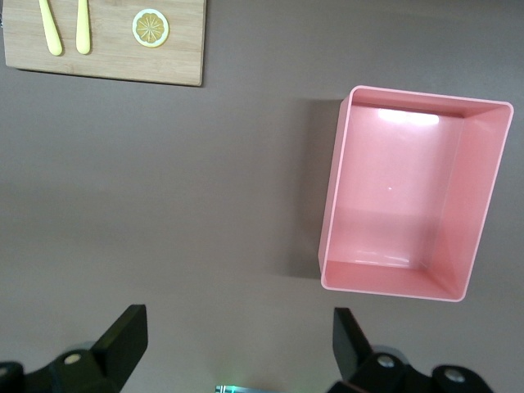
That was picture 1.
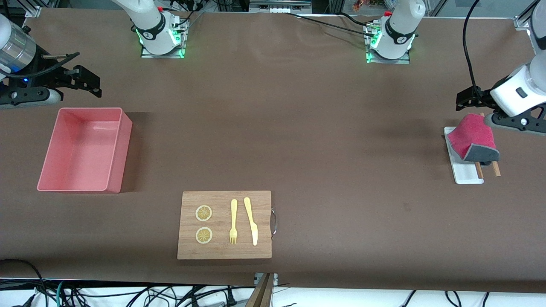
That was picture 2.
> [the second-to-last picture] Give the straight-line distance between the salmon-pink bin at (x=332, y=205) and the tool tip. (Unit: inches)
14.6 in.
